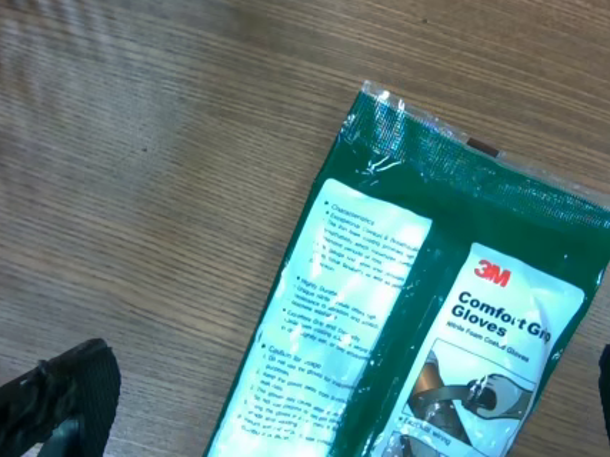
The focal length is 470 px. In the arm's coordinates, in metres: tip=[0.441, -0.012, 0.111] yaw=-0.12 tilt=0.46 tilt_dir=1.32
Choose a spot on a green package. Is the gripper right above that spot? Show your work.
Green package: pixel (449, 252)
Where the gripper would land: (342, 277)
Error right in the image ≈ 0.048 m
Error up in the image ≈ 0.012 m
Image right, in the arm's axes = (cos(yaw), sin(yaw)) = (cos(-0.12), sin(-0.12)) = (0.993, -0.120)
Image up, in the arm's axes = (-sin(yaw), cos(yaw)) = (0.120, 0.993)
Move = error right × image right + error up × image up = 0.048 × (0.993, -0.120) + 0.012 × (0.120, 0.993) = (0.049, 0.006) m
Goal = tip + move = (0.441, -0.012) + (0.049, 0.006) = (0.490, -0.006) m
Distance to move = √(0.049² + 0.006²) = 0.049 m
Lined up (within 0.02 m)? 0.049 ≥ 0.02, so no
